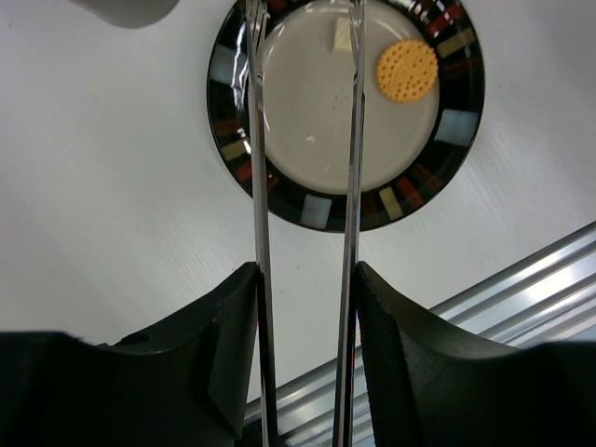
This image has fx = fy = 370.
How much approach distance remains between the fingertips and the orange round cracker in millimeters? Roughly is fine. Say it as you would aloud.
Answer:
two hundred millimetres
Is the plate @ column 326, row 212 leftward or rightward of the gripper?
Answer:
right
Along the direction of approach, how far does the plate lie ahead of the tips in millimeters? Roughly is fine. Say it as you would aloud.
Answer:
one hundred thirty-three millimetres
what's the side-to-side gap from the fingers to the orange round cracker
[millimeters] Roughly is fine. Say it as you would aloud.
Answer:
eighty-one millimetres to the right
